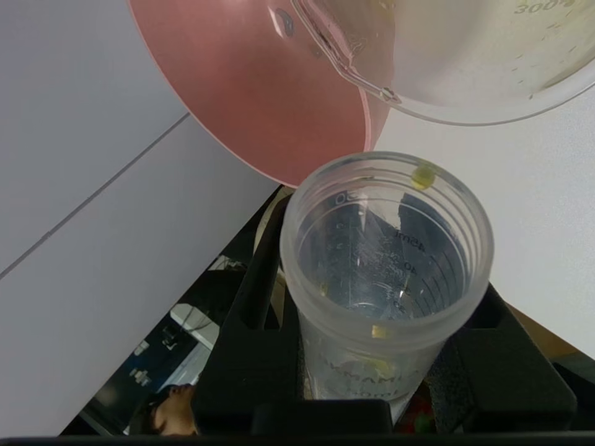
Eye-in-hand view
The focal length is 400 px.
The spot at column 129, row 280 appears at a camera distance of 19.4 in.
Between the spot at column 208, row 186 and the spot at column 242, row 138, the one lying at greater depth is the spot at column 208, row 186.
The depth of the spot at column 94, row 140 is 12.8 in.
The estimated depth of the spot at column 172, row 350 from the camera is 118.6 in.
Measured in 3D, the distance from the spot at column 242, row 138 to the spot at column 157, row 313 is 17.5 in.
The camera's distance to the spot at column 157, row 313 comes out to 24.5 in.
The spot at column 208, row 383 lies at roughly 2.7 in from the camera.
